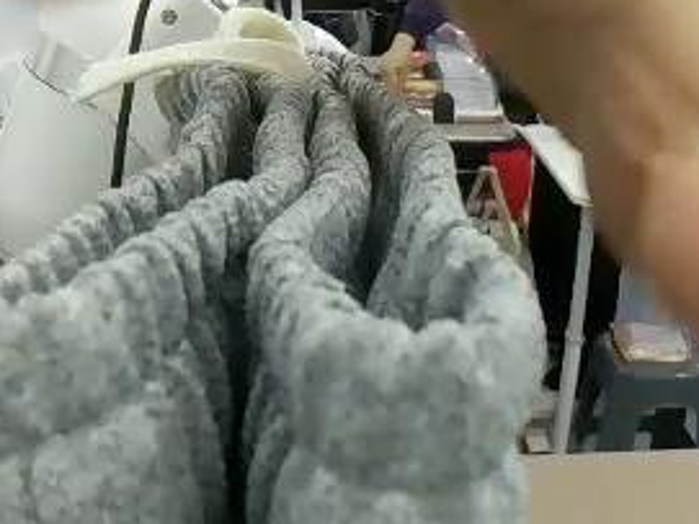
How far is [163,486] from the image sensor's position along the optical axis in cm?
8.0

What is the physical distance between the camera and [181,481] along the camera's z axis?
8.2cm

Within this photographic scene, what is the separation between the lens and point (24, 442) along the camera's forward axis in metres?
0.075

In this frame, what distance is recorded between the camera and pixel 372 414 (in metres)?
0.069

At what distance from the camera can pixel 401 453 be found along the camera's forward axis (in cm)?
6.9

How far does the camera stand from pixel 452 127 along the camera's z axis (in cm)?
218.0

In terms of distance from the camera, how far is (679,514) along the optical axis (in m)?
0.796

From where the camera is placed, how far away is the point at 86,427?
0.077 meters
